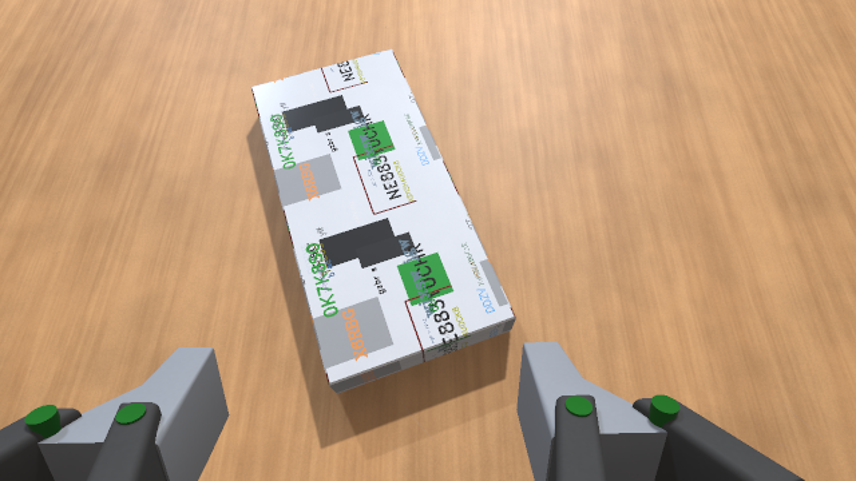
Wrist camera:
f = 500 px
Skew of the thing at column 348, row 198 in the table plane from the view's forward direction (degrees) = 17 degrees
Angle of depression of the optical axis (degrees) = 63 degrees
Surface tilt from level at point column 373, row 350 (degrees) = 0 degrees
